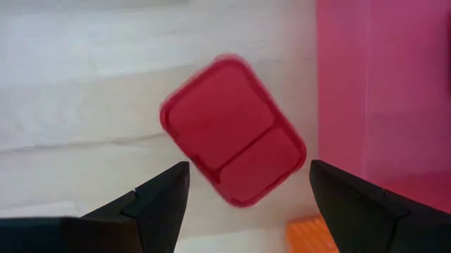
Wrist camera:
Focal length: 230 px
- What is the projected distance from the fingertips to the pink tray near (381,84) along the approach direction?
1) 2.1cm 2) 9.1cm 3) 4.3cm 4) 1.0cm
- 2) 9.1cm
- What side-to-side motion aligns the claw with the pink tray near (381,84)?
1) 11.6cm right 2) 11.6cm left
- 1) 11.6cm right
